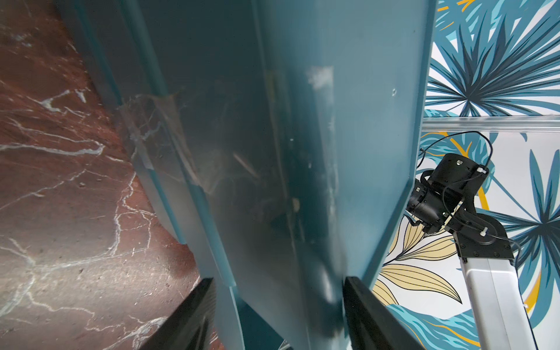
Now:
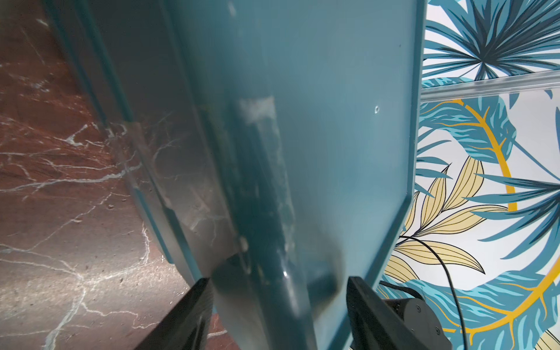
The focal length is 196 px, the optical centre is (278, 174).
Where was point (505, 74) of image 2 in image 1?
[486, 113]
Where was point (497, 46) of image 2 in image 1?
[481, 86]
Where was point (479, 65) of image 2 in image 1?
[464, 102]
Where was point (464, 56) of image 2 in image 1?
[452, 92]
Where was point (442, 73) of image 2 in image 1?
[431, 105]
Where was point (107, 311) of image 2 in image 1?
[57, 306]
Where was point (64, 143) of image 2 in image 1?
[38, 106]
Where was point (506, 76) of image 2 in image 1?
[487, 116]
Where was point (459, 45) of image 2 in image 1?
[448, 81]
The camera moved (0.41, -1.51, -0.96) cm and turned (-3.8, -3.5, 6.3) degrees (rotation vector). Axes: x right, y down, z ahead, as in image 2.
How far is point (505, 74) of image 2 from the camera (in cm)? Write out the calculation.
Same point in image 1: (486, 113)
Lens distortion: small, but non-square pixels can throw off triangulation
Estimated depth: about 54.4 cm
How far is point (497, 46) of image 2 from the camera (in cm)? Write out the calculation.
Same point in image 1: (481, 86)
Lens distortion: small, but non-square pixels can throw off triangulation
Estimated depth: about 47.1 cm
